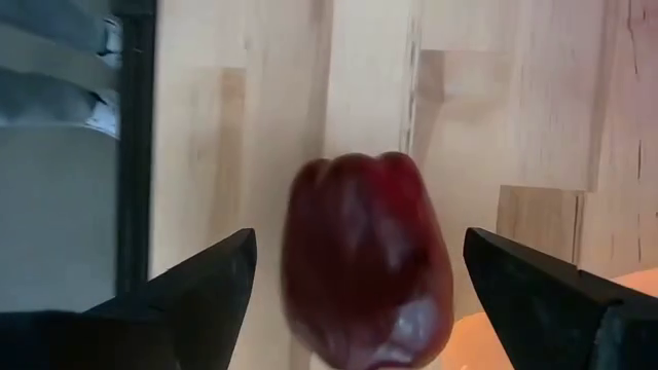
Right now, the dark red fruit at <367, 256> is 5 millimeters from the gripper tips.
